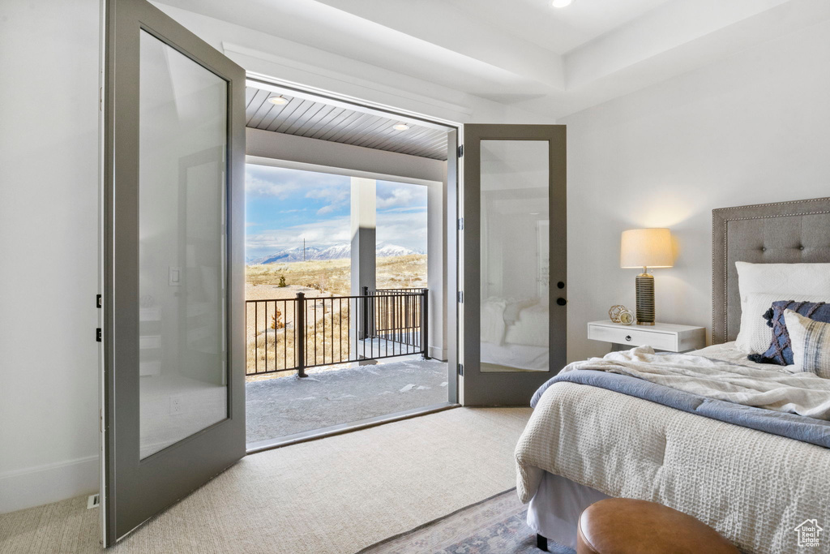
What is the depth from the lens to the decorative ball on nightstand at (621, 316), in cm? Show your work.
Opposite edges: (608, 314), (633, 314)
True span across the view ≈ 19.9 cm
Span in the image = 633 - 608 = 25 px
Focal length ≈ 440 px
Distance = focal length * true span / span in the image = 440 * 19.9 / 25 = 350.2 cm
